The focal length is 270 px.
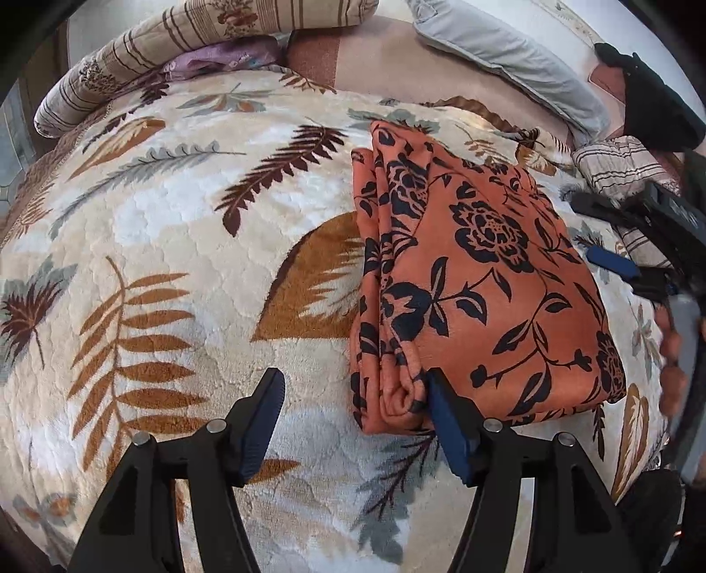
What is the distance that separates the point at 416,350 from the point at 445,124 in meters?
0.441

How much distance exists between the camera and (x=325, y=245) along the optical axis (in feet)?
0.641

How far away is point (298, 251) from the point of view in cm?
18.8

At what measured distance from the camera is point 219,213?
0.630 ft

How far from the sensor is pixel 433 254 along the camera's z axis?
0.476 ft

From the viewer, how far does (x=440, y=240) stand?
151 mm

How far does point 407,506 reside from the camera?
4.37 inches

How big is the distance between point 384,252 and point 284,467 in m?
0.127

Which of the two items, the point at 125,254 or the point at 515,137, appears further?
the point at 515,137

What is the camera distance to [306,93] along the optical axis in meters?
0.351

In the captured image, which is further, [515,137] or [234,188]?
[515,137]

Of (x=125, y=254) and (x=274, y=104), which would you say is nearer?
(x=125, y=254)

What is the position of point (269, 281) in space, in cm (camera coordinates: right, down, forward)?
(-5.4, -1.4, 17.0)

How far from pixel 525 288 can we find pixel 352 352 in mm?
118

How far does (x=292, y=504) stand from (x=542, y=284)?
8.01 inches

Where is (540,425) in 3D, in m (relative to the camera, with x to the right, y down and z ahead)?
(0.136, 0.088, 0.146)

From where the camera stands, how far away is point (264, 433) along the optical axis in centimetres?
8.5

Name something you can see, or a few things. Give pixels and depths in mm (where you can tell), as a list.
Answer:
- striped bolster [185,49]
- grey pillow [508,57]
- leaf-print blanket [177,247]: 168 mm
- orange floral garment [486,282]: 145 mm
